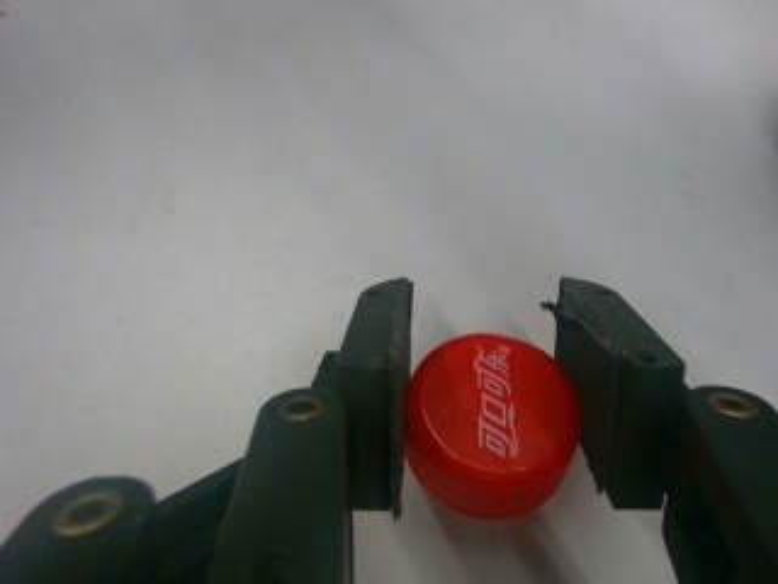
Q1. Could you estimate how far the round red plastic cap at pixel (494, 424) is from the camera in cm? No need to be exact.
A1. About 7 cm

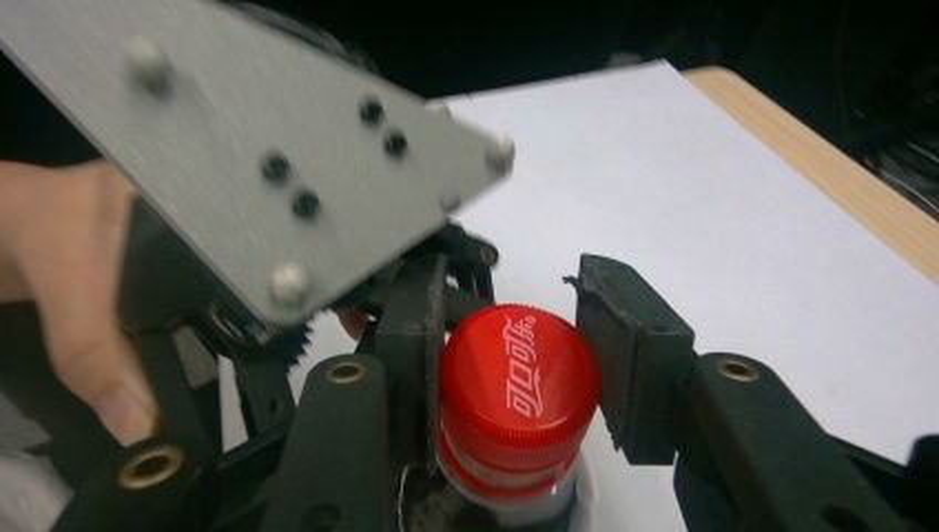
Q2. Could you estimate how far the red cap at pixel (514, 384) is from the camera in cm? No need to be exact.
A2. About 10 cm

